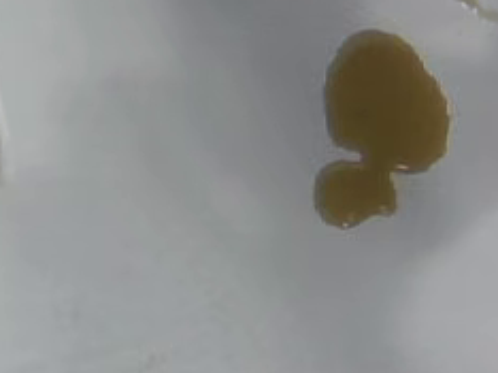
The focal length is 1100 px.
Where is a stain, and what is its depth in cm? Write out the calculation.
Pixel: (384, 103)
Edge pixels: (377, 213), (393, 35)
Size in pixels = sqrt((393 - 377)**2 + (213 - 35)**2) = 179 px
Physical size ~ 5.2 cm
Distance = focal length * physical size / size in pixels = 1100 * 5.2 / 179 = 32.0 cm
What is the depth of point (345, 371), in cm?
31.6
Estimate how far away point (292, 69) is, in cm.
30.7
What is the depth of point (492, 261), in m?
0.341
